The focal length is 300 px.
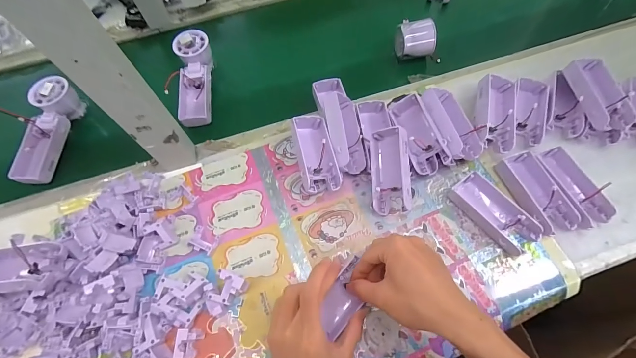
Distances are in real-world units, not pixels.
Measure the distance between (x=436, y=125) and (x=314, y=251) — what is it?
0.231 m

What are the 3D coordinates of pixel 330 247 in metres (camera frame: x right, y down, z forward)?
(0.015, 0.086, 0.382)

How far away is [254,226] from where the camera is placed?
39.3cm

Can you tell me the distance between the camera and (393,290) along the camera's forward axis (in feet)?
0.908

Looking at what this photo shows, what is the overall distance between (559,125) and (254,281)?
0.484 meters

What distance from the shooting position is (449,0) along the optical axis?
0.607m

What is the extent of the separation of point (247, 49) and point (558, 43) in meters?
0.611

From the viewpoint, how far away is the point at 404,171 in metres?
0.372

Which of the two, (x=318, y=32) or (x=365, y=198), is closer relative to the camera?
(x=365, y=198)

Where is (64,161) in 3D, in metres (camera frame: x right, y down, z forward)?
(-0.422, -0.030, 0.501)

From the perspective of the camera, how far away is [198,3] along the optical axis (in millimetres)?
590

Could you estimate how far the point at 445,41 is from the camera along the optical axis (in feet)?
2.127

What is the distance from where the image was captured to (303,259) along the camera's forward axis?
0.374 metres

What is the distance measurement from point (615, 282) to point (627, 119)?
401 millimetres

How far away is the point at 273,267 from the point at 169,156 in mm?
200

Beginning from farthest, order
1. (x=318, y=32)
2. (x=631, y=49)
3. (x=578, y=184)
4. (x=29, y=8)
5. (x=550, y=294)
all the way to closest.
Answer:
(x=318, y=32) > (x=631, y=49) > (x=578, y=184) > (x=550, y=294) > (x=29, y=8)

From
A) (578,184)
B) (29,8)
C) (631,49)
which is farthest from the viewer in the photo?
(631,49)

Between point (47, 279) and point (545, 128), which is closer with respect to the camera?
point (47, 279)

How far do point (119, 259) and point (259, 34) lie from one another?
56.3 cm

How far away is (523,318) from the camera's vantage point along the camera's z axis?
1.176ft

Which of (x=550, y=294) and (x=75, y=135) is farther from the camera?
(x=75, y=135)

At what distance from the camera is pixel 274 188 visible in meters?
0.416

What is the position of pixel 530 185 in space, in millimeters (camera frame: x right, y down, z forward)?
(288, 9, 407)
